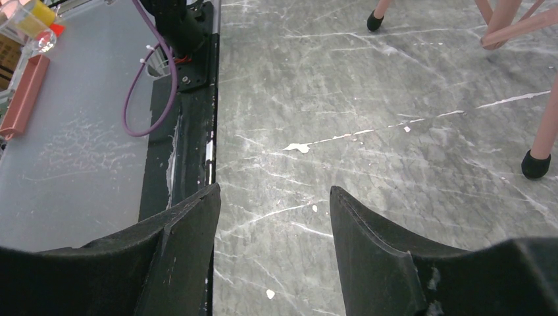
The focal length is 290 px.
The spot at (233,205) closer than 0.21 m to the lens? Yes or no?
No

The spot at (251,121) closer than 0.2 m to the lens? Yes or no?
No

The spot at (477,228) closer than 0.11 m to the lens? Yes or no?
No

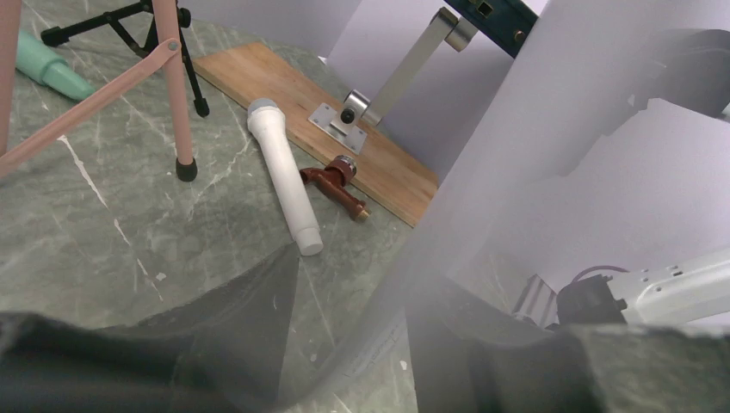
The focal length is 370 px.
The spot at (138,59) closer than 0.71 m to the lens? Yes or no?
Yes

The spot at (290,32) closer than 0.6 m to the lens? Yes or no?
No

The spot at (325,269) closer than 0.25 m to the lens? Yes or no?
No

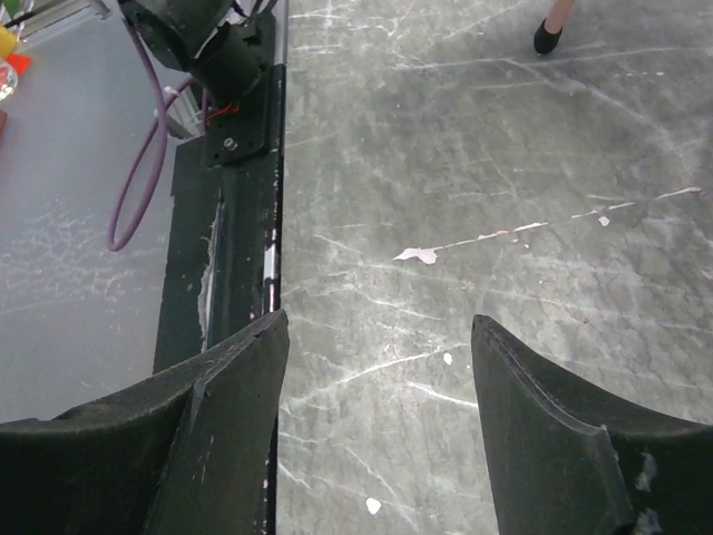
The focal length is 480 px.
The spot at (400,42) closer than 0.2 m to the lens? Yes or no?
No

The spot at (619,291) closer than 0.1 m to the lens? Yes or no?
No

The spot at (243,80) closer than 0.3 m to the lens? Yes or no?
No

